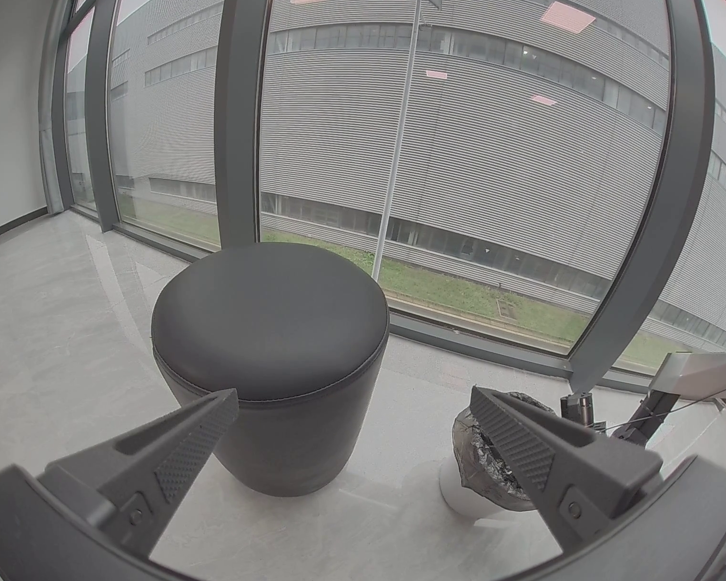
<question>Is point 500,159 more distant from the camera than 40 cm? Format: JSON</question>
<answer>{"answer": true}</answer>
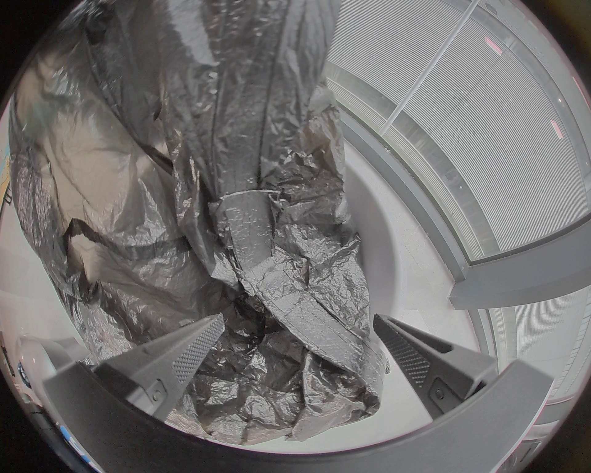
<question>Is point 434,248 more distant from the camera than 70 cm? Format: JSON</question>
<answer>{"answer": false}</answer>
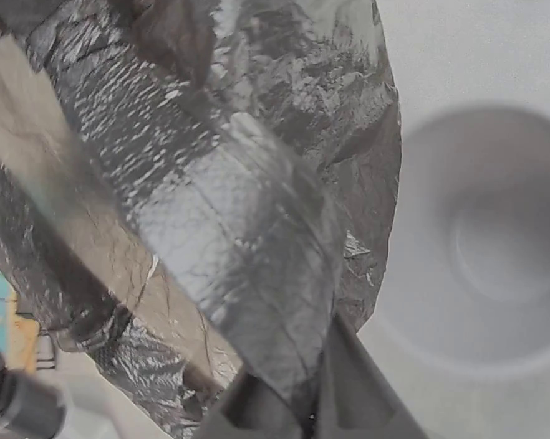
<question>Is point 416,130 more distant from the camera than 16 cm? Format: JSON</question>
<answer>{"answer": true}</answer>
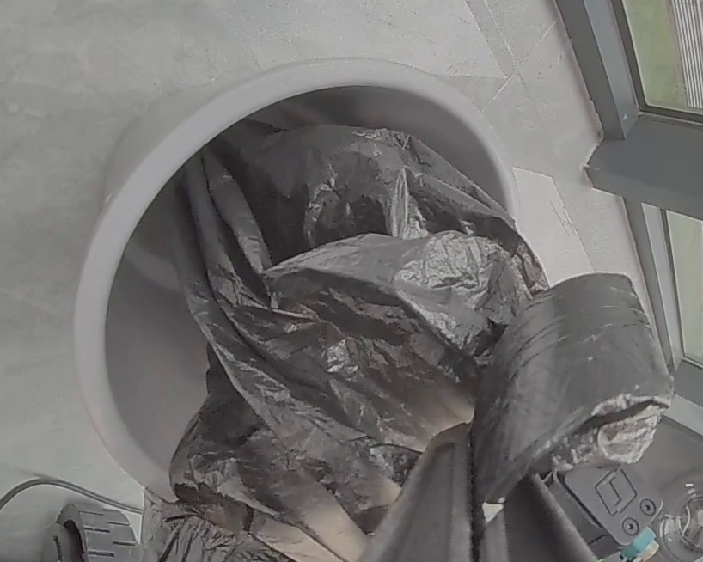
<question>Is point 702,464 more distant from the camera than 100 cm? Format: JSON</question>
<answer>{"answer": true}</answer>
